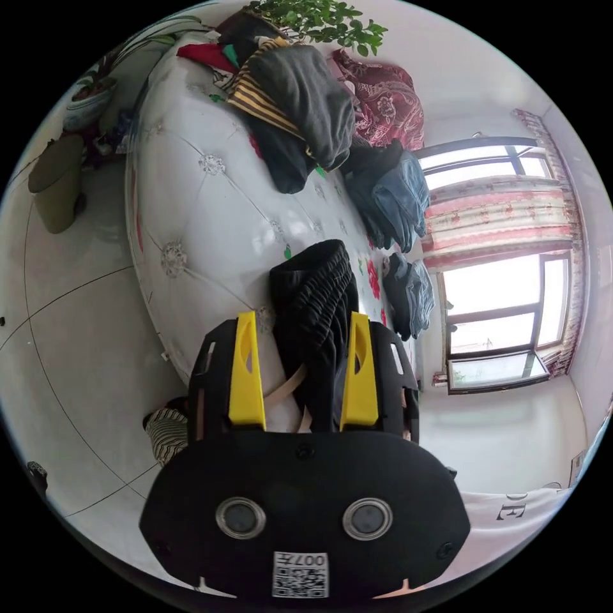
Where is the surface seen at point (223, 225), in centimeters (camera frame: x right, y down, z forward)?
(-8.5, -8.3, 15.4)

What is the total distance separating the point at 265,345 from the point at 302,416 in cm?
10.2

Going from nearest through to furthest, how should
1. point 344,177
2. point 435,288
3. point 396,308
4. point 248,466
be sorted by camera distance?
point 248,466, point 344,177, point 396,308, point 435,288

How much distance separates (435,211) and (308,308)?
188.0 centimetres

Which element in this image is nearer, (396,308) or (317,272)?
(317,272)

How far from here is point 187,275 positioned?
0.445 feet

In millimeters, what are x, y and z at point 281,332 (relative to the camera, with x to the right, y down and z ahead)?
(-29, 22, 174)

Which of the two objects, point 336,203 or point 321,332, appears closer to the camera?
point 321,332

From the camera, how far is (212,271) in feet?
0.482

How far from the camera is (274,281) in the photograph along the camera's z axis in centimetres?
17.7

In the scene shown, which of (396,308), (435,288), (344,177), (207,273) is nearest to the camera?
(207,273)

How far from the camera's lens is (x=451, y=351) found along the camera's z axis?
1.842 metres

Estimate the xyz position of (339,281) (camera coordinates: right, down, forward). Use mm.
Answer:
(36, -35, 221)

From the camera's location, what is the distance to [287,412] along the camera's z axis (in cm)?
18.5

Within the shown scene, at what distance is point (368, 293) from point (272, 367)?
0.419 metres

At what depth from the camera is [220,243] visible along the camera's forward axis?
0.496 ft

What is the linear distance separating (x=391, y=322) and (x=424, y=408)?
6.618ft

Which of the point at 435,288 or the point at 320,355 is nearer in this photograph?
the point at 320,355

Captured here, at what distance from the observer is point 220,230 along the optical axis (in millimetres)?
151

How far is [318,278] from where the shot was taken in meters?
0.195

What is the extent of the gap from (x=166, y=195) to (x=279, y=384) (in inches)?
8.99

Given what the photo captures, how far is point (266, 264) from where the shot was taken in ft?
0.641

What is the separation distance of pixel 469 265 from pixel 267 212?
1.957 metres
